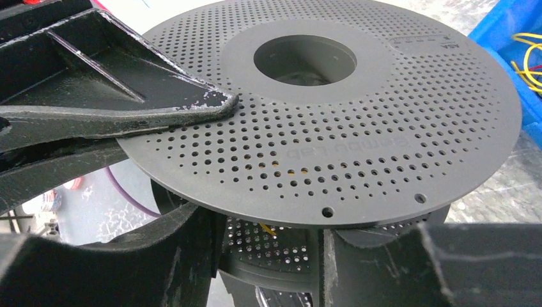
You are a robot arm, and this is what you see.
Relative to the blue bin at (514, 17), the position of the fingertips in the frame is lower.
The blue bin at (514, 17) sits 313mm from the gripper's fingertips.
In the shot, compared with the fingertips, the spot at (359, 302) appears lower.
